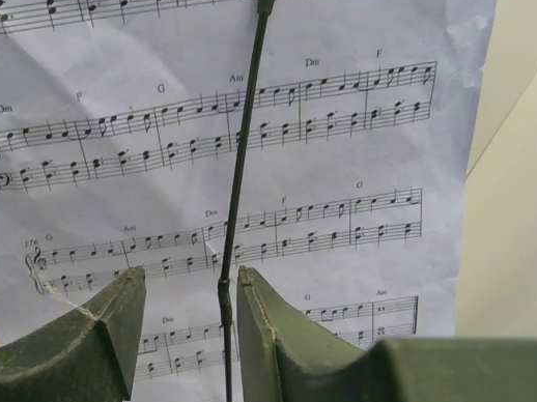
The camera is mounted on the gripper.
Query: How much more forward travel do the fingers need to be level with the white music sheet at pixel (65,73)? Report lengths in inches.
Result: I'd say 2.1in.
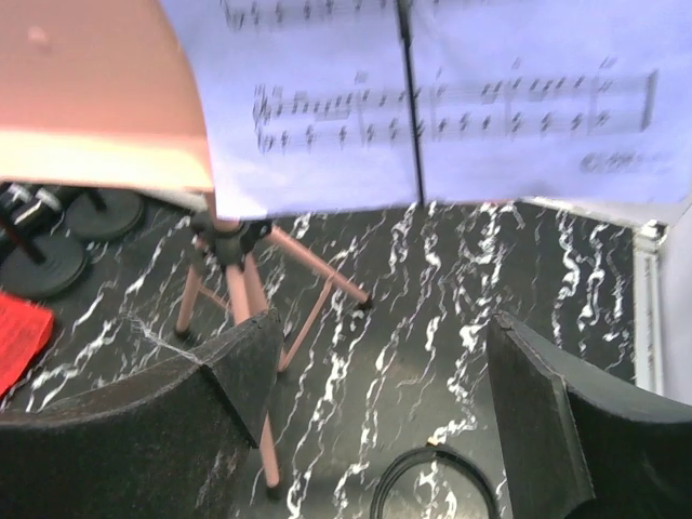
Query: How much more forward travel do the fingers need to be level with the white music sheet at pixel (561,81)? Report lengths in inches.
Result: I'd say 3.8in.
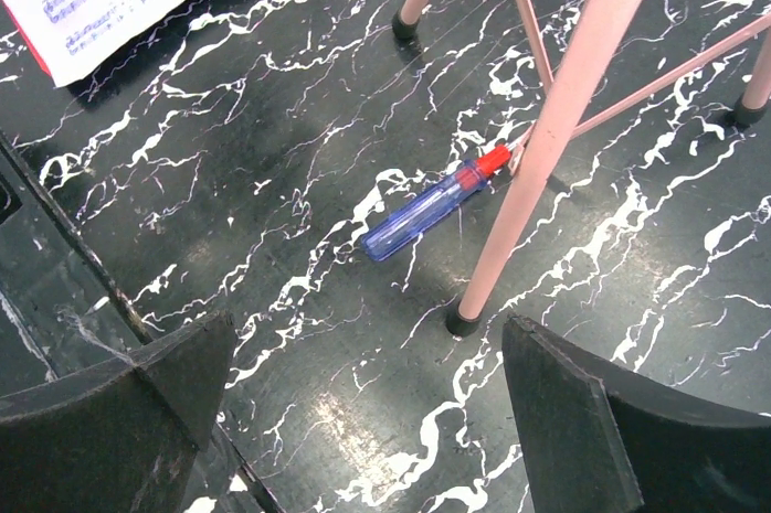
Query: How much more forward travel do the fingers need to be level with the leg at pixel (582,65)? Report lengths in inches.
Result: I'd say 2.4in.
